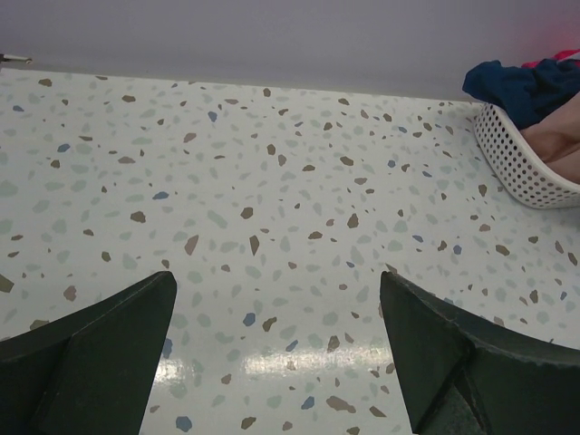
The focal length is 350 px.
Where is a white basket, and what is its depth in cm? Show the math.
Pixel: (535, 185)
Edge pixels: (475, 121), (563, 207)
Size in the image = √((563 − 475)² + (207 − 121)²) = 123 px
True size ≈ 18.4 cm
Depth = focal length × true size / size in the image = 350 × 18.4 / 123 = 52.4 cm
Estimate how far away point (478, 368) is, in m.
0.071
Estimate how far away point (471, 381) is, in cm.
7.4
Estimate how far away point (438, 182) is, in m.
0.533
